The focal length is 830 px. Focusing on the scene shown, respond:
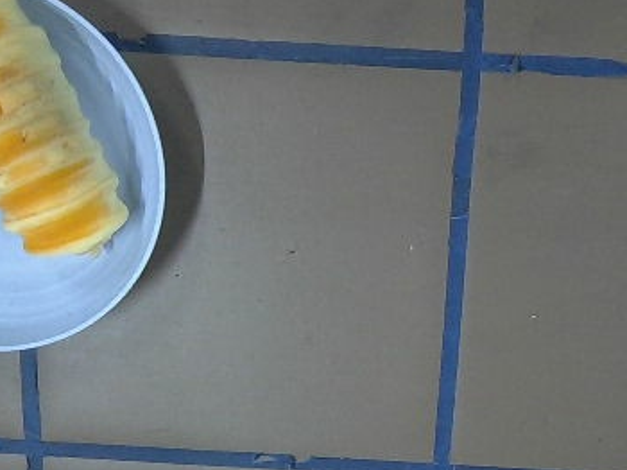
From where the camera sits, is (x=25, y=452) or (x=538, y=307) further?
(x=25, y=452)

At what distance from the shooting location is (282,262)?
0.479 meters

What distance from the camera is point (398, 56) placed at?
1.471 feet

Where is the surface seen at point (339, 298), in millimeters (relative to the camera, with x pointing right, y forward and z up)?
(15, 478, -37)

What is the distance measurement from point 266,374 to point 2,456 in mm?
172

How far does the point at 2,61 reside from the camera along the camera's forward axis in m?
0.426

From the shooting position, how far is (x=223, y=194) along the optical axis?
47.7 centimetres

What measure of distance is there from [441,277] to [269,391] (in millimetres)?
123

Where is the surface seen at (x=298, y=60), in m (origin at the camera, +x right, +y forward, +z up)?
(-0.008, 0.457, 0.094)

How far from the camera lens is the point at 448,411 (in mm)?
482

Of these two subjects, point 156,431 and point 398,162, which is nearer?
point 398,162

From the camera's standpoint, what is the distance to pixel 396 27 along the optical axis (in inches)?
17.55

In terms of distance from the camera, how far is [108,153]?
1.581ft

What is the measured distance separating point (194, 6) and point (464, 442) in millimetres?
290

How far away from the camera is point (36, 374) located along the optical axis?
513 millimetres

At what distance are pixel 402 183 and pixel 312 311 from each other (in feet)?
0.297

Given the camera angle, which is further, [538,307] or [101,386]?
[101,386]

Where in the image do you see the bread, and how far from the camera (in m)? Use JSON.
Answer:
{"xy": [9, 106], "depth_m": 0.428}
